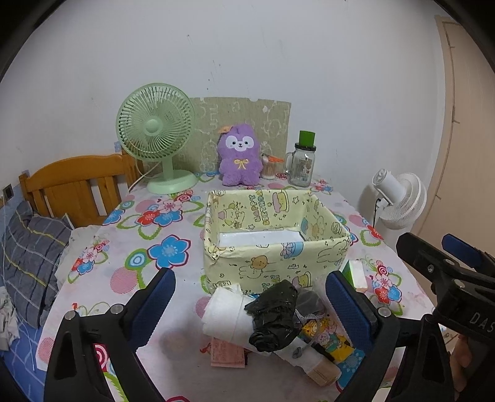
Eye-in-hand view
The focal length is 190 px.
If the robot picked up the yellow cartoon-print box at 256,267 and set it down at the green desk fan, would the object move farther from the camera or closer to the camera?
farther
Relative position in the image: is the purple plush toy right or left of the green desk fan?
right
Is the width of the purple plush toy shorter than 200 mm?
Yes
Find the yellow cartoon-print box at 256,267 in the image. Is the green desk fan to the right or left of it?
left
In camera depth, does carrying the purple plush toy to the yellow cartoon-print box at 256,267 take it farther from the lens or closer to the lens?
closer
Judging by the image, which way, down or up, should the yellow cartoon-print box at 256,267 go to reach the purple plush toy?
up
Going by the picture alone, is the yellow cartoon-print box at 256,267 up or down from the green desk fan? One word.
down
